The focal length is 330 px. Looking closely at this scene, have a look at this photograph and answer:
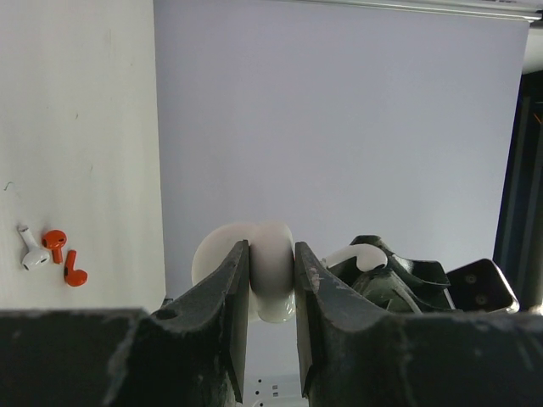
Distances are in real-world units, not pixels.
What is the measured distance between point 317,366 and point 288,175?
0.745 m

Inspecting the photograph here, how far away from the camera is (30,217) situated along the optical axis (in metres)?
0.235

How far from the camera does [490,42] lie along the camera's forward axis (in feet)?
2.755

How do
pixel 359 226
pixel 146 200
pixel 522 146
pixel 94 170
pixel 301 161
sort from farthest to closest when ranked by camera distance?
1. pixel 522 146
2. pixel 359 226
3. pixel 301 161
4. pixel 146 200
5. pixel 94 170

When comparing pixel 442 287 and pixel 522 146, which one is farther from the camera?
pixel 522 146

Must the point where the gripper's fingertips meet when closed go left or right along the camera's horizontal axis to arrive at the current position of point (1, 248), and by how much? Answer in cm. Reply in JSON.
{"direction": "left", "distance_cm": 17.0}

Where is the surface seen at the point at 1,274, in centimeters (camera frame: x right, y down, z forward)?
(-17.2, 4.5, 20.5)

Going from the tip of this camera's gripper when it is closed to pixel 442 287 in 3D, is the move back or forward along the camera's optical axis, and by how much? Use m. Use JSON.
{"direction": "forward", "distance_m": 0.102}

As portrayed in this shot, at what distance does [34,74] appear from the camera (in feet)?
0.796

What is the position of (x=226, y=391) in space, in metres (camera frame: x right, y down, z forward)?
(-0.012, 0.045, 0.078)

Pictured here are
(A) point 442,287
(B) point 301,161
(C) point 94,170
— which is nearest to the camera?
(A) point 442,287

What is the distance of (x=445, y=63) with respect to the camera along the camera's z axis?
0.831m

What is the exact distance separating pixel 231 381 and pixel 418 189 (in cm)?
89.4

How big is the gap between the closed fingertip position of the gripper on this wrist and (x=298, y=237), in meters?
0.710

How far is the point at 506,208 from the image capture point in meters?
2.248

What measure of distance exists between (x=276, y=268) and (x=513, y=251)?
274.5 centimetres

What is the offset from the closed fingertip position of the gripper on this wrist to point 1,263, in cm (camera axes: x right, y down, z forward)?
(-17.0, 1.9, 5.6)

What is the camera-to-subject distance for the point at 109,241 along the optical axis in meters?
0.399

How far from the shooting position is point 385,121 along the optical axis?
834 millimetres

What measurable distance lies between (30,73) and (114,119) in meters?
0.186

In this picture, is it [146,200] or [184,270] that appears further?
[184,270]

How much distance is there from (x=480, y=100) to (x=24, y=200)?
99.5cm

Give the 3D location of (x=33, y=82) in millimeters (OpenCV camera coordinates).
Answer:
(-179, -89, 241)

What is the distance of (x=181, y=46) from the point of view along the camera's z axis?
726 millimetres

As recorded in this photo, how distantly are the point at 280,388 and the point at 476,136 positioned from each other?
0.794 metres

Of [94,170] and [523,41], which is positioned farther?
[523,41]

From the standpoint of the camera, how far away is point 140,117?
549 millimetres
